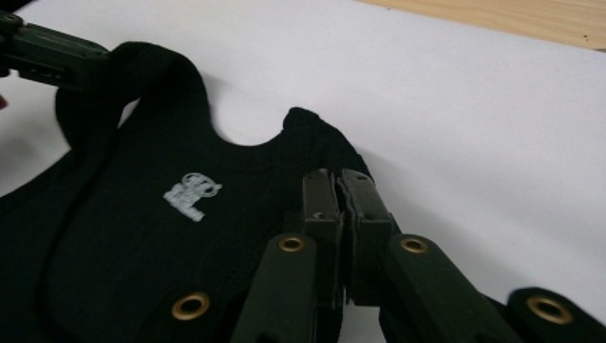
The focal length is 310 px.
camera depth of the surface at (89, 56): 169 millimetres
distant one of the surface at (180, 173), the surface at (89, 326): The surface at (180, 173)
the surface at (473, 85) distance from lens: 181 millimetres
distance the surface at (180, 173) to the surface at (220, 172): 26 millimetres
